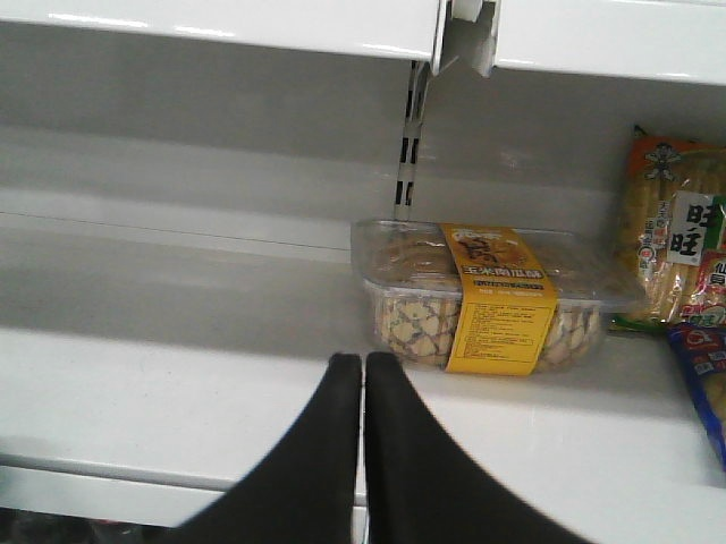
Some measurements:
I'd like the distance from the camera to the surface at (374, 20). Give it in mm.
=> 237 millimeters
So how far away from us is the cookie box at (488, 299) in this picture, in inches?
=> 17.1 inches
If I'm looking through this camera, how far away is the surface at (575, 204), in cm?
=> 62.7 centimeters
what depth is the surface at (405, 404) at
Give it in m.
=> 0.094 meters
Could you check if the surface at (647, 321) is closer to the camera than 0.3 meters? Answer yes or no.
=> no
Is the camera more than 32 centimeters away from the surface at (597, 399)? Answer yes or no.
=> yes
